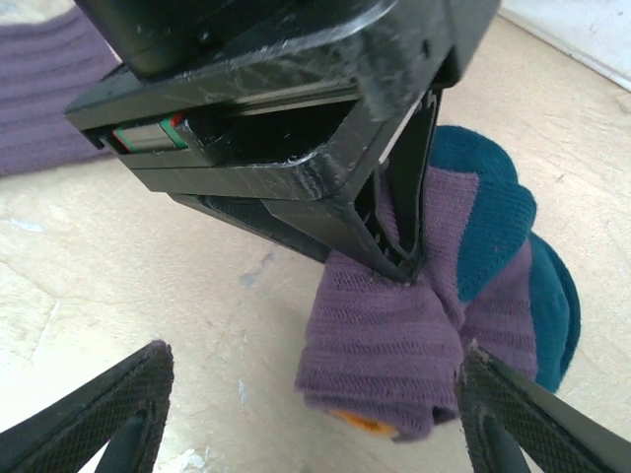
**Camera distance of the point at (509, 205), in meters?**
0.134

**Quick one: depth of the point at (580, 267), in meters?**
0.182

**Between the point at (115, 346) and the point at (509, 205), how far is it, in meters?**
0.156

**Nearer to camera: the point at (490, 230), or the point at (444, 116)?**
point at (490, 230)

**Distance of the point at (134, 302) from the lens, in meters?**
0.158

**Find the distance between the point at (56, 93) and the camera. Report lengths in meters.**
0.179

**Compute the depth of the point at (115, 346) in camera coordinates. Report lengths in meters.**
0.152

